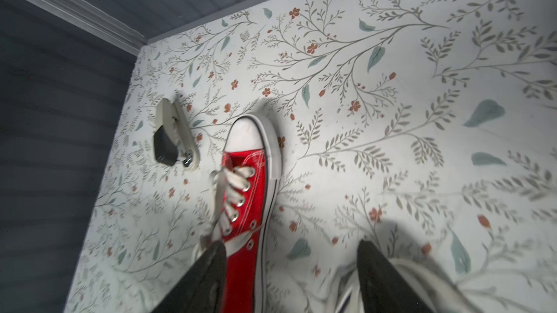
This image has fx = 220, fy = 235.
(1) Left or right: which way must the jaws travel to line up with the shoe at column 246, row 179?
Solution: left
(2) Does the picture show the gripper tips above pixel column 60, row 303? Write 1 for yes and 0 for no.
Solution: 1
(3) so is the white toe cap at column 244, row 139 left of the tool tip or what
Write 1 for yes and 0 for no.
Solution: 1
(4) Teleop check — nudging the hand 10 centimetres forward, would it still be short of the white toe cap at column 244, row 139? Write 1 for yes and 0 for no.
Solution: 1
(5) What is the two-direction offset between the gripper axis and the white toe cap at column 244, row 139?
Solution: 64 millimetres to the left, 43 millimetres down
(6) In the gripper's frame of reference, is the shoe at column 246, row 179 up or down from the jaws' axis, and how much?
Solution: 71 millimetres down
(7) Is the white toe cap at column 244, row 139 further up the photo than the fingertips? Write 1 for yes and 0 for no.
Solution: 1
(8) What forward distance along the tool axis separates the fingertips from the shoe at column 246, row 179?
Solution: about 136 millimetres
